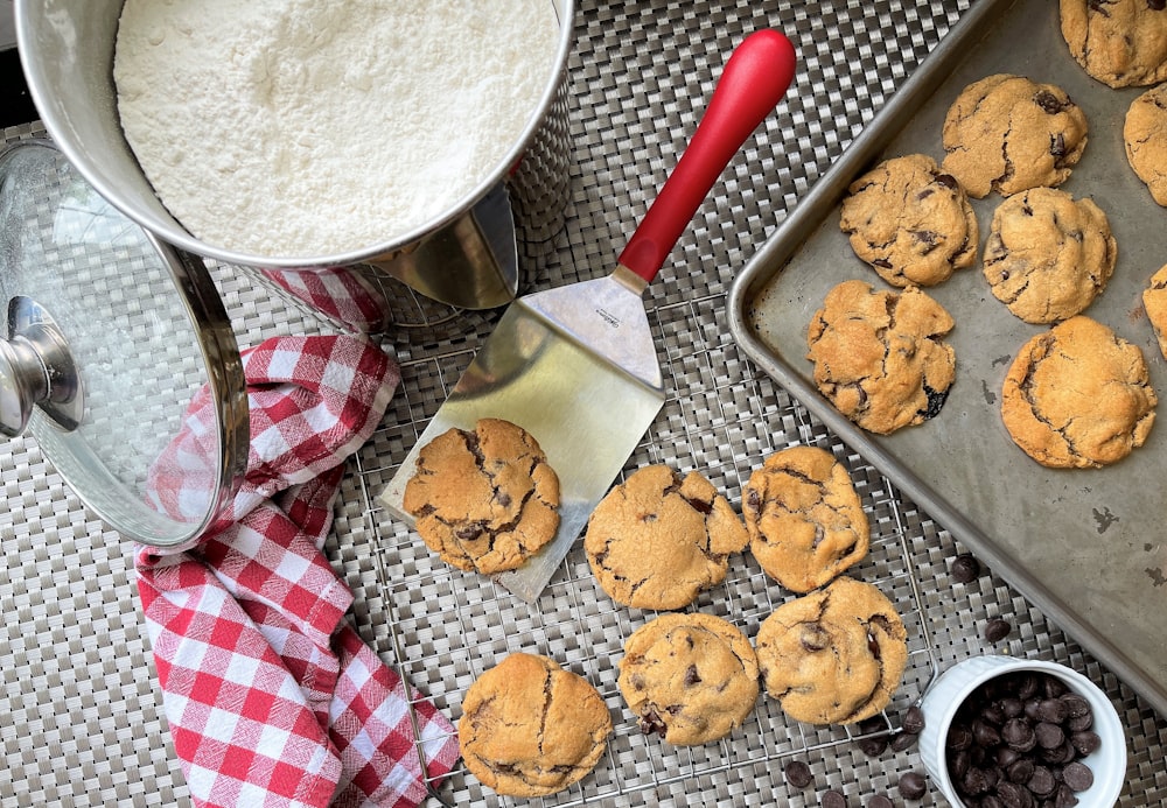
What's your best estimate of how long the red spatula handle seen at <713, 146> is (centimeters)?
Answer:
12.1 centimeters.
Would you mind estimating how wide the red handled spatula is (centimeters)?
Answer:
7.4 centimeters.
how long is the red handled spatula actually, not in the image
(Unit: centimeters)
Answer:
29.5 centimeters.
